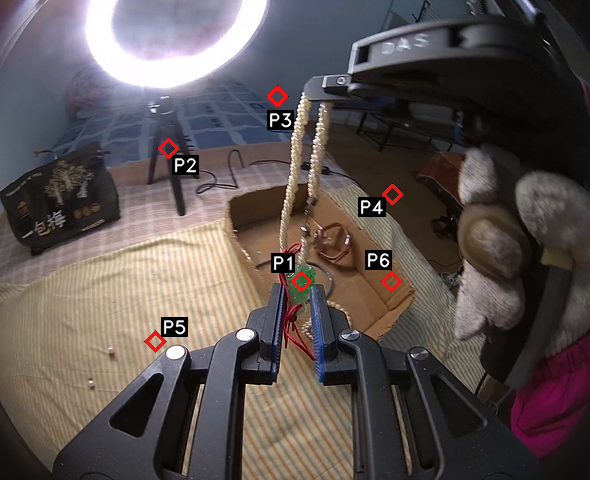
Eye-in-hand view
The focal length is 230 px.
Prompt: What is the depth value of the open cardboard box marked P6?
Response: 313 mm.

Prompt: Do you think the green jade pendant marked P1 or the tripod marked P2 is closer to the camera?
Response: The green jade pendant.

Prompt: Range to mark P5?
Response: 212 mm.

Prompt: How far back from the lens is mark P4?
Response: 1313 mm.

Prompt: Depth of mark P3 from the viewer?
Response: 1580 mm.

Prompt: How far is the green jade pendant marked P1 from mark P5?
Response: 218 mm.

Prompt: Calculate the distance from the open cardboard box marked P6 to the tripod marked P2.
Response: 408 mm.

